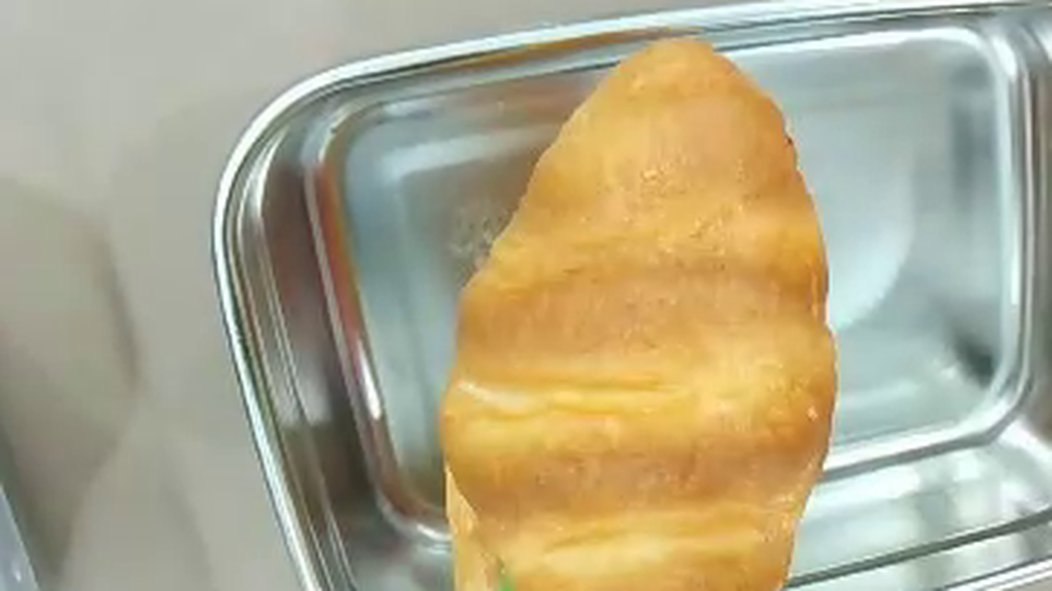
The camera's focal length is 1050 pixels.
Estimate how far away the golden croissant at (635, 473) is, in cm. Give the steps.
Real span: about 4.6 cm
Endpoints: (445, 443), (808, 501)
Span in pixels = sqrt((808 - 445)^2 + (501 - 443)^2) = 368 px
Depth = focal length * real span / span in pixels = 1050 * 4.6 / 368 = 13.1 cm
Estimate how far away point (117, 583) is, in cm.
23.8
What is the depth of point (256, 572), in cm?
24.3
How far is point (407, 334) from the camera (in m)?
0.23
